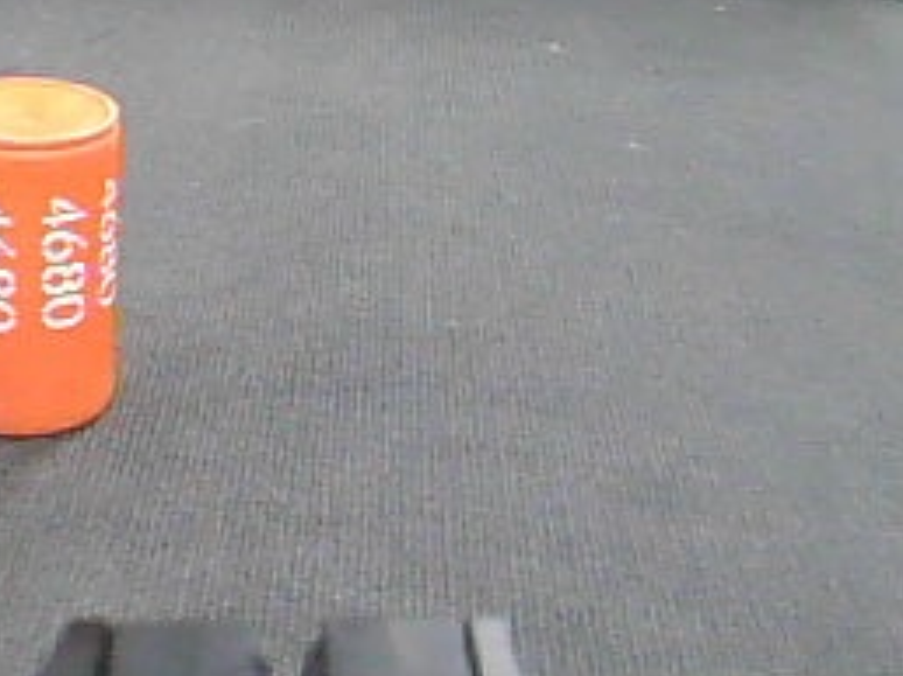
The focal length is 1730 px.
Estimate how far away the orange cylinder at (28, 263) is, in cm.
42.5
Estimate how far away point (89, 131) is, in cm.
40.8
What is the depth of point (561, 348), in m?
0.498
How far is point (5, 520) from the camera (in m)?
0.394
